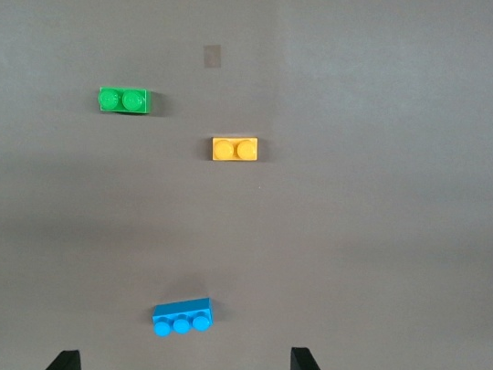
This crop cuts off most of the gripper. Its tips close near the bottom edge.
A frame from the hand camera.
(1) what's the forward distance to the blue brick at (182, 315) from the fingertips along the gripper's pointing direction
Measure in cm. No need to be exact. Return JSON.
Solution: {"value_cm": 40}
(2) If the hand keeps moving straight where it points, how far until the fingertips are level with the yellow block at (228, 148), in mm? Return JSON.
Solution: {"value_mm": 342}
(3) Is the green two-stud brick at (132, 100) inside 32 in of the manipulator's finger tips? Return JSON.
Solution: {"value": true}
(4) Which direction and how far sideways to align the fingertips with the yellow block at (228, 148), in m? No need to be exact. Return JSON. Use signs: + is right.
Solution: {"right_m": 0.04}
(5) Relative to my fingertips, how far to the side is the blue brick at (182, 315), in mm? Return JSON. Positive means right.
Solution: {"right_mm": -36}
